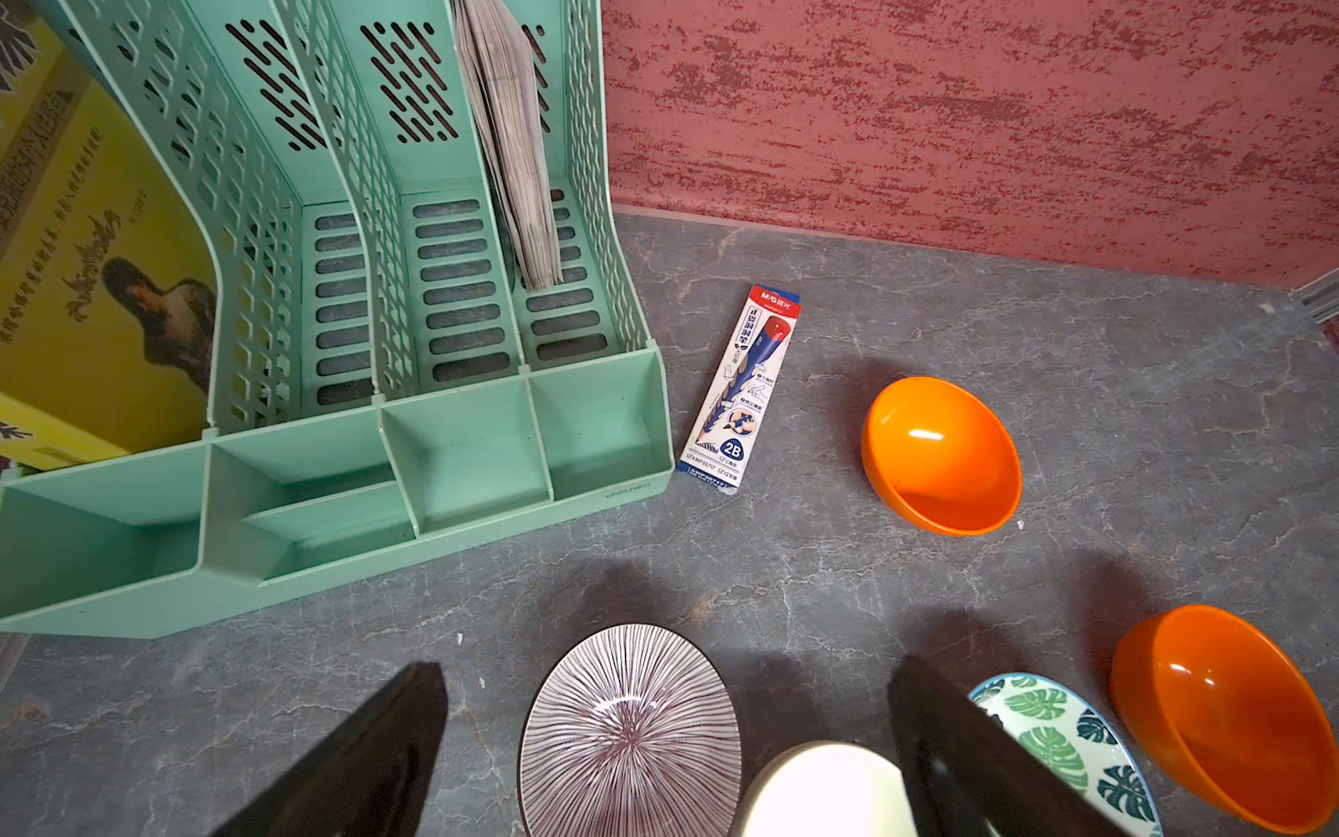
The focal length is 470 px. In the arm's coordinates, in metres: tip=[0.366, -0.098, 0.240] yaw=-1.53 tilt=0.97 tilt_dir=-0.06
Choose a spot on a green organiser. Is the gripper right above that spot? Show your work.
Green organiser: pixel (439, 411)
Spot straight below the gripper: (619, 682)
Gap right in the picture ≈ -0.114 m
Gap up in the picture ≈ 0.134 m
Picture right, in the arm's axes = (cos(yaw), sin(yaw)) = (cos(-1.53), sin(-1.53)) = (0.041, -0.999)
Picture up, in the arm's axes = (-sin(yaw), cos(yaw)) = (0.999, 0.041)
Move = gap right × picture right + gap up × picture up = -0.114 × (0.041, -0.999) + 0.134 × (0.999, 0.041) = (0.129, 0.119) m
Target = tip + move = (0.366, -0.098) + (0.129, 0.119) = (0.495, 0.021) m
Length of the move = √(0.129² + 0.119²) = 0.176 m
Lined up (within 0.02 m)? 0.176 ≥ 0.02, so no
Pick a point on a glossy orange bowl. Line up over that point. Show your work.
Glossy orange bowl: pixel (936, 446)
Spot straight below the gripper: (619, 682)
Gap right in the picture ≈ 0.243 m
Gap up in the picture ≈ 0.153 m
Picture right, in the arm's axes = (cos(yaw), sin(yaw)) = (cos(-1.53), sin(-1.53)) = (0.041, -0.999)
Picture up, in the arm's axes = (-sin(yaw), cos(yaw)) = (0.999, 0.041)
Move = gap right × picture right + gap up × picture up = 0.243 × (0.041, -0.999) + 0.153 × (0.999, 0.041) = (0.163, -0.236) m
Target = tip + move = (0.366, -0.098) + (0.163, -0.236) = (0.529, -0.334) m
Length of the move = √(0.163² + (-0.236)²) = 0.287 m
Lined up before moving (within 0.02 m)? 0.287 ≥ 0.02, so no
